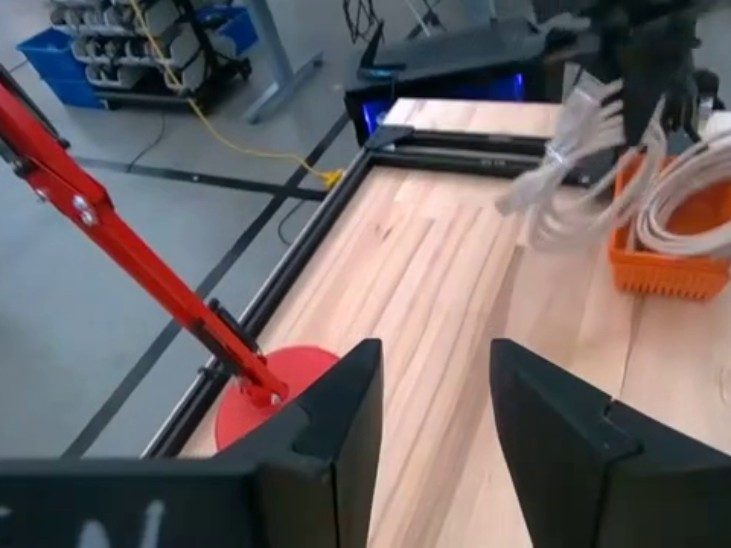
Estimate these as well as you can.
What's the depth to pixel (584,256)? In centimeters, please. 54.5
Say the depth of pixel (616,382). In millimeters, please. 439
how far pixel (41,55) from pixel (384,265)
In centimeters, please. 376.8
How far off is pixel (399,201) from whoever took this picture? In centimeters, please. 68.9
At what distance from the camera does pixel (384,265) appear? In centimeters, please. 61.5
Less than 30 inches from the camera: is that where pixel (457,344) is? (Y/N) Y
